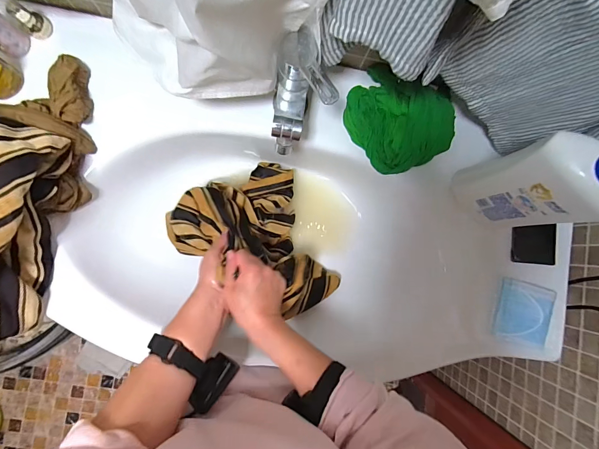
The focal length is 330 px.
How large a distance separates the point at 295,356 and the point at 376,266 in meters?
0.261

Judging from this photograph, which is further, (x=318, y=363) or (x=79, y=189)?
(x=79, y=189)

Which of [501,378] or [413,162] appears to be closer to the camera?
[413,162]

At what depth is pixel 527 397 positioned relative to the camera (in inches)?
29.88

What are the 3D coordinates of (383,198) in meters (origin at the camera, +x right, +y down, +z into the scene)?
(0.153, -0.047, 0.602)

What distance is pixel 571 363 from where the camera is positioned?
663mm

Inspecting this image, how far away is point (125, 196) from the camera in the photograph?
56.3 centimetres

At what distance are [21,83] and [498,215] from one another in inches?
29.26

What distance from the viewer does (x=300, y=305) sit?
21.67 inches

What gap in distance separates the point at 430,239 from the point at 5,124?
2.076 ft

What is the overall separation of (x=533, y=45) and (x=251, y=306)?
431 millimetres

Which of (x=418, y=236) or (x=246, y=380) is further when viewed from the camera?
(x=418, y=236)

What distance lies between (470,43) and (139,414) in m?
0.539

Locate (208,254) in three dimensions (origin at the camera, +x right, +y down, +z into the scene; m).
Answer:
(-0.132, 0.044, 0.485)

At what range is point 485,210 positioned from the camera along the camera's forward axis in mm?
495

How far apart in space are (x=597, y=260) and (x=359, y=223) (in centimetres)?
47.2

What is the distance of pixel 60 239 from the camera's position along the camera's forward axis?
49.2cm

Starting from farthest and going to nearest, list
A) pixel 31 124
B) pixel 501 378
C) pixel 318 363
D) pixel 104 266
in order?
pixel 501 378 > pixel 104 266 > pixel 31 124 > pixel 318 363

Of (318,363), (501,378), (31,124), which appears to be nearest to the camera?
(318,363)

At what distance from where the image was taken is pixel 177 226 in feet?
1.768

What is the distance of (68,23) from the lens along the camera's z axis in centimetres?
51.4

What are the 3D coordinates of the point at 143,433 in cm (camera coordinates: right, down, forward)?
(-16.2, 21.8, 34.7)

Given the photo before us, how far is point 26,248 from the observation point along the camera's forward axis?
44.2 centimetres
